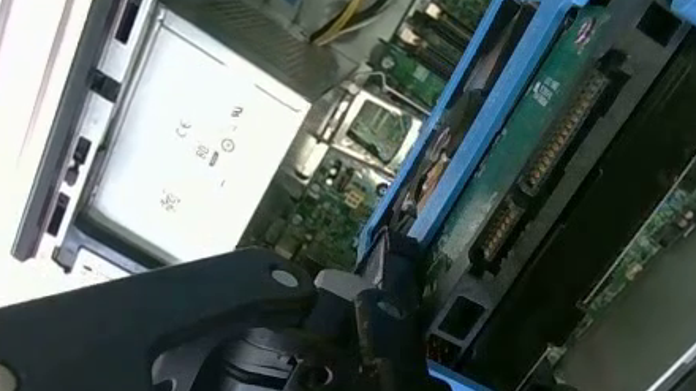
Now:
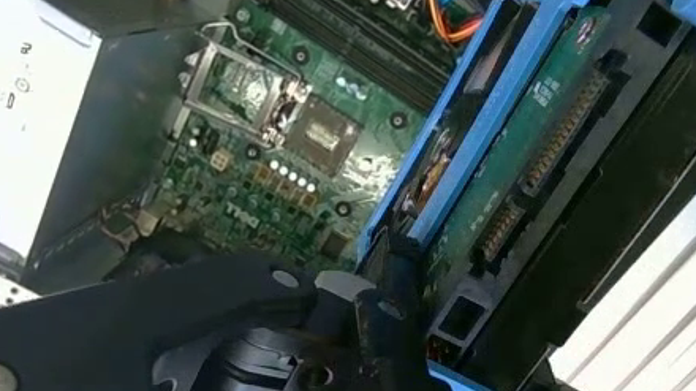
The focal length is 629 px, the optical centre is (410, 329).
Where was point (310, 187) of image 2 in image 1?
hidden
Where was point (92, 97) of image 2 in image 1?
[287, 154]
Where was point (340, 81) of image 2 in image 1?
hidden
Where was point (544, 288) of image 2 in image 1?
moved
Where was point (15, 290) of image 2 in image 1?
hidden
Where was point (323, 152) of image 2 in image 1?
hidden
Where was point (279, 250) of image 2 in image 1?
hidden
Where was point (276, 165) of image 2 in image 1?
hidden
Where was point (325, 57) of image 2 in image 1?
hidden
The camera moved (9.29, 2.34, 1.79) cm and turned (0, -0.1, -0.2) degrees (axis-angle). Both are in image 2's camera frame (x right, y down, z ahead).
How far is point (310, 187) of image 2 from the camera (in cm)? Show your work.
Same point in image 1: hidden, so can't triangulate
Depth by eye ~ 44.3 cm
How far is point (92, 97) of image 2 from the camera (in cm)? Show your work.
Same point in image 1: (287, 154)
Lens distortion: small
With the camera's turn undone = (287, 154) rotated by (0, 0.1, 0.2) degrees = (289, 154)
Shift in x = 289 - 92 = 197 px
Pixels from centre = 289 - 410 = -121 px
Depth = (focal length * move right - pixels from centre * move ahead) / shift = (629 * 9.29 - (-121) * 1.79) / 197 = (5843.41 - (-216.59)) / 197 = 6060 / 197 = 30.8 cm
